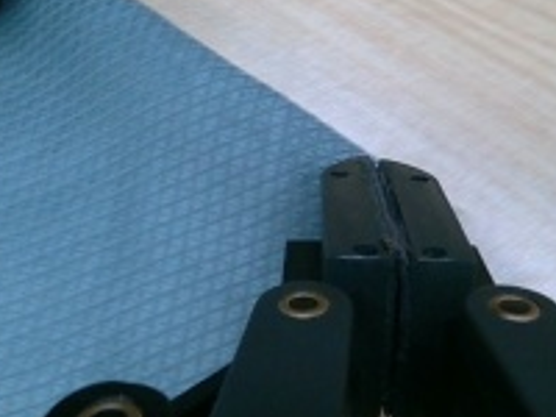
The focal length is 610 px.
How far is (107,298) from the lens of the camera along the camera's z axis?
97 millimetres

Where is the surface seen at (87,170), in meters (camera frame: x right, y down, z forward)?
(-0.032, -0.006, 0.106)

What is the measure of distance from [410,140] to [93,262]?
6.5cm

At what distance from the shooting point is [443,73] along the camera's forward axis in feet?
0.415

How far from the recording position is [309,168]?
10.1cm

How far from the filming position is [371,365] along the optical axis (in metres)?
0.076

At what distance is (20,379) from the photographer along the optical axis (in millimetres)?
94

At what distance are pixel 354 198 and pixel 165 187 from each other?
0.034 metres

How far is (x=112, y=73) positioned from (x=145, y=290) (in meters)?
0.043

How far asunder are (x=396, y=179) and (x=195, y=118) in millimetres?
37

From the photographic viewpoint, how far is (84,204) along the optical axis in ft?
0.339

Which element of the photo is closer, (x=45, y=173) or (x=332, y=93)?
(x=45, y=173)

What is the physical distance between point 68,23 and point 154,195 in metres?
0.056

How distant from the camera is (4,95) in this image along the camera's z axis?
0.393ft

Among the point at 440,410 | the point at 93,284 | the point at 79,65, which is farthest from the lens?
the point at 79,65

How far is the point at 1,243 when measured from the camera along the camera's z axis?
4.03 inches

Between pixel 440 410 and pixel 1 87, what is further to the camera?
pixel 1 87

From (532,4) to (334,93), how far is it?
0.166 feet

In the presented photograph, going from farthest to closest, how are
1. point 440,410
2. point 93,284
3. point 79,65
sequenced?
1. point 79,65
2. point 93,284
3. point 440,410

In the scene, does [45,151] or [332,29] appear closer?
[45,151]

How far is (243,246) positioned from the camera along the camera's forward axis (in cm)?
9.8

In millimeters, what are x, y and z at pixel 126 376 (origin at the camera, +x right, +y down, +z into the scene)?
(-22, 25, 93)

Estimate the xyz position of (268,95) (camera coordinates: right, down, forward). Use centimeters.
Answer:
(-0.2, -2.2, 11.5)
